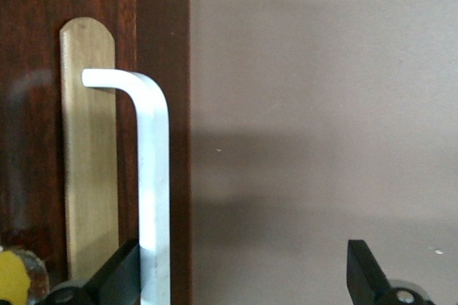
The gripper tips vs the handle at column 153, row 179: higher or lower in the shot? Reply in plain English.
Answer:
The gripper tips are lower in the shot.
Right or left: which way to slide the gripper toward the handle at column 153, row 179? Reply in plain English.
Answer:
Compared with the jaws, the handle at column 153, row 179 is off to the left.
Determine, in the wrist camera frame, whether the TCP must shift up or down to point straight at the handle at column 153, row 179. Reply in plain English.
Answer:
The gripper, to aim squarely at the handle at column 153, row 179, must move in the image up.
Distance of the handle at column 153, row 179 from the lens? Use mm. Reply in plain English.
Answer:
The camera's distance to the handle at column 153, row 179 comes out to 133 mm.
